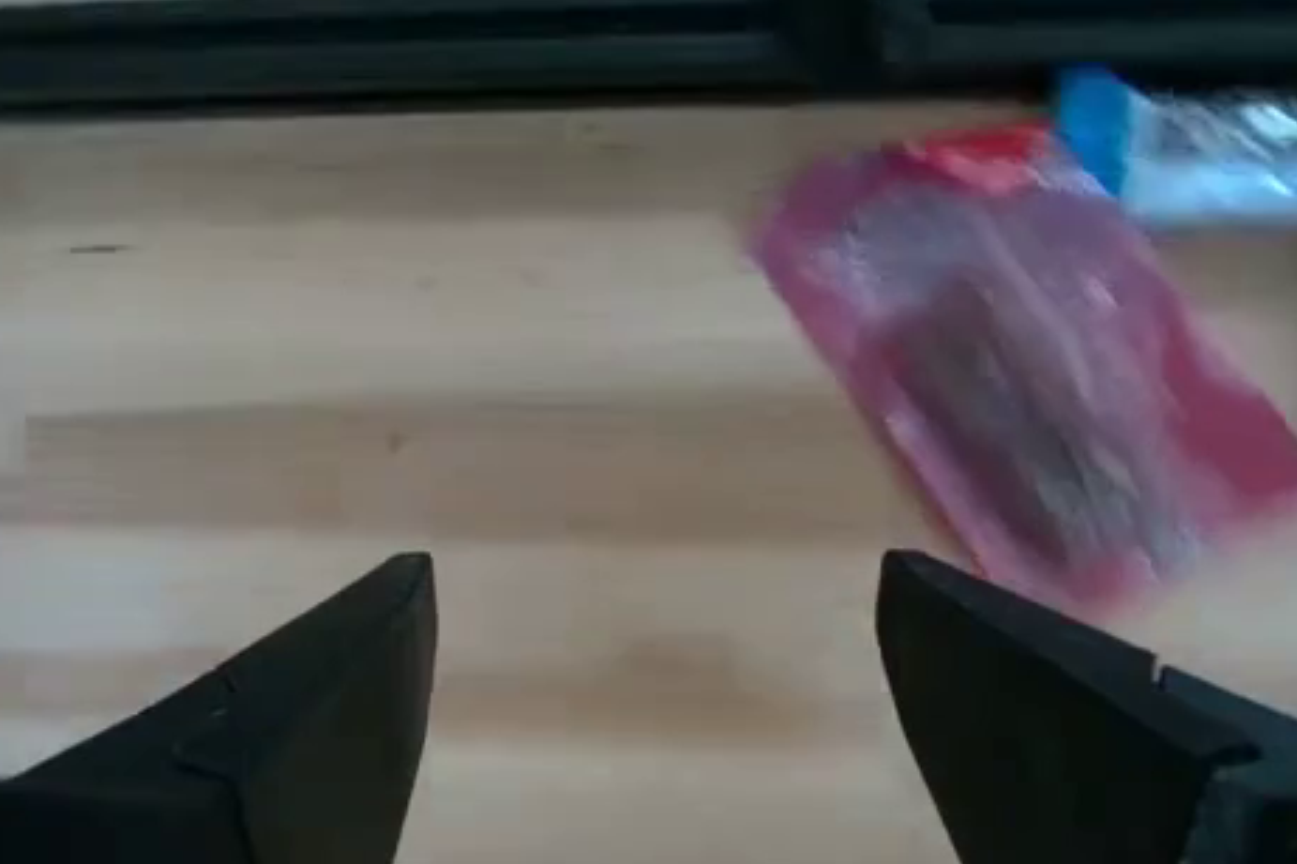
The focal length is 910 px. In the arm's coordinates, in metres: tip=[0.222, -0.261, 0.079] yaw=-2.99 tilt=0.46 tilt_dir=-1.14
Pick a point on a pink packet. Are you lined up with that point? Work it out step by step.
Pink packet: at (1028, 364)
Spot straight below the gripper: (687, 552)
Error right in the image ≈ 0.071 m
Error up in the image ≈ 0.040 m
Image right, in the arm's axes = (cos(yaw), sin(yaw)) = (cos(-2.99), sin(-2.99)) = (-0.989, -0.151)
Image up, in the arm's axes = (-sin(yaw), cos(yaw)) = (0.151, -0.989)
Move = error right × image right + error up × image up = 0.071 × (-0.989, -0.151) + 0.040 × (0.151, -0.989) = (-0.064, -0.050) m
New position = tip + move = (0.222, -0.261) + (-0.064, -0.050) = (0.158, -0.311) m
Length of the move = √((-0.064)² + (-0.050)²) = 0.081 m
Lined up (within 0.02 m)? 0.081 ≥ 0.02, so no
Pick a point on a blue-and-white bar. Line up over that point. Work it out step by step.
Blue-and-white bar: at (1256, 142)
Spot straight below the gripper: (687, 552)
Error right in the image ≈ 0.114 m
Error up in the image ≈ 0.084 m
Image right, in the arm's axes = (cos(yaw), sin(yaw)) = (cos(-2.99), sin(-2.99)) = (-0.989, -0.151)
Image up, in the arm's axes = (-sin(yaw), cos(yaw)) = (0.151, -0.989)
Move = error right × image right + error up × image up = 0.114 × (-0.989, -0.151) + 0.084 × (0.151, -0.989) = (-0.100, -0.100) m
New position = tip + move = (0.222, -0.261) + (-0.100, -0.100) = (0.122, -0.361) m
Length of the move = √((-0.100)² + (-0.100)²) = 0.141 m
Lined up already (within 0.02 m)? 0.141 ≥ 0.02, so no
